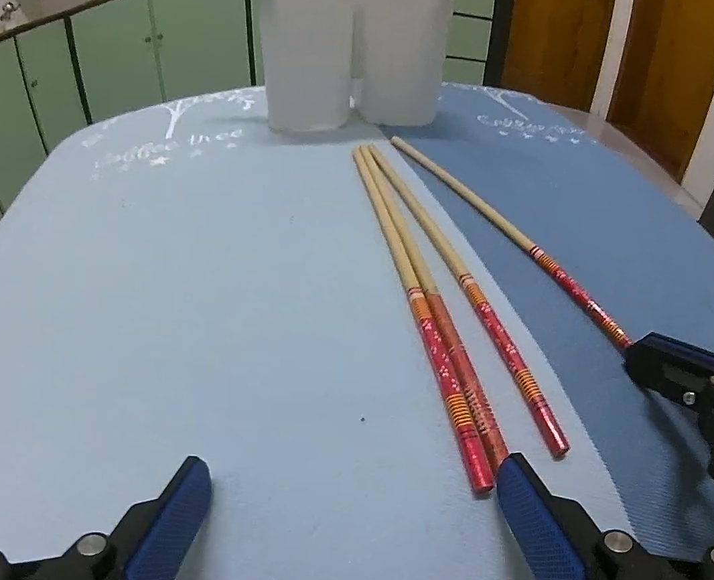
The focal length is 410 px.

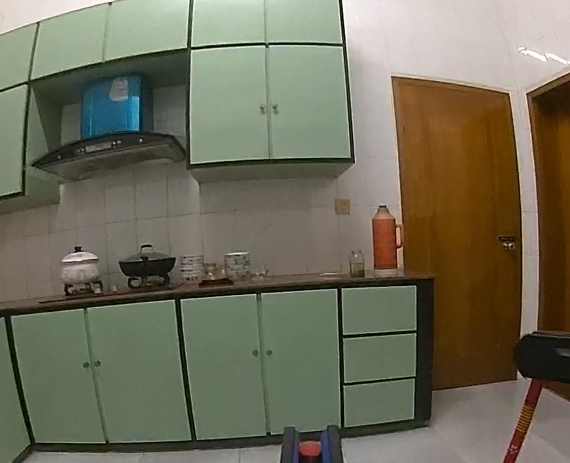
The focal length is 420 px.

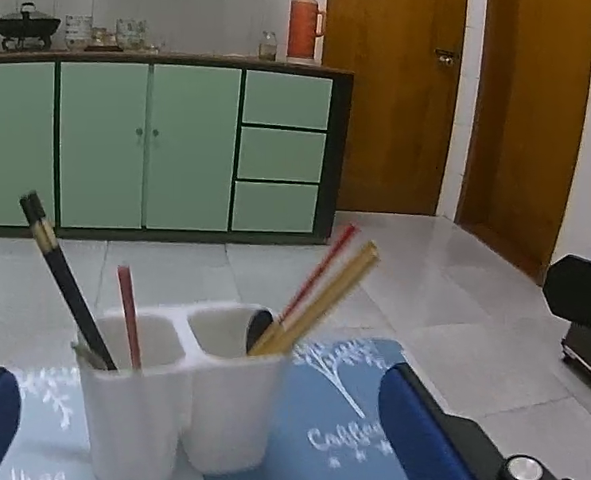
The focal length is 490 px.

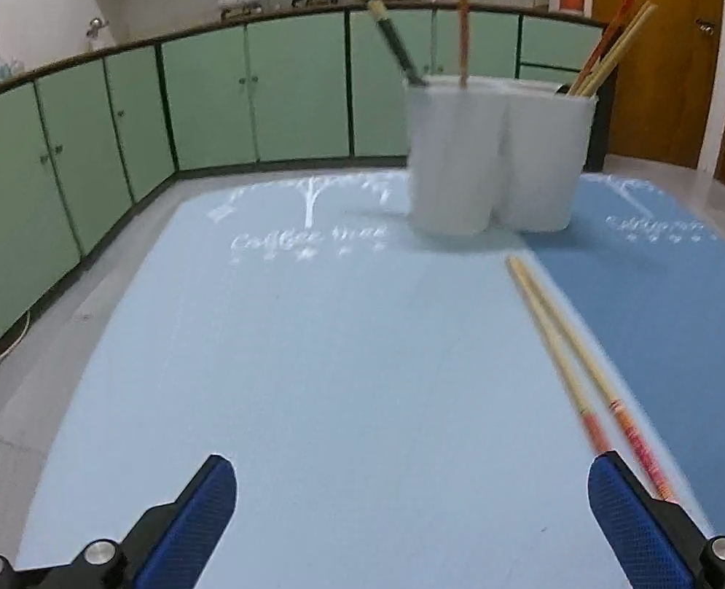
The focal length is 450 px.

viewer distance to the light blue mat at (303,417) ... 21 cm
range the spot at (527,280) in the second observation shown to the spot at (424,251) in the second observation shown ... 80 cm
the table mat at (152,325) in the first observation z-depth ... 16 cm
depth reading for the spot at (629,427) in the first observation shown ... 13 cm
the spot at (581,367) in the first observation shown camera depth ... 15 cm
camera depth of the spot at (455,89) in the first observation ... 43 cm
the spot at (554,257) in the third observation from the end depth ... 237 cm
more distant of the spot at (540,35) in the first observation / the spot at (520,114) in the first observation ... the spot at (540,35) in the first observation
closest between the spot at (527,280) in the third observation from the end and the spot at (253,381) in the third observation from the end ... the spot at (253,381) in the third observation from the end
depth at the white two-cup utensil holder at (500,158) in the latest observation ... 33 cm
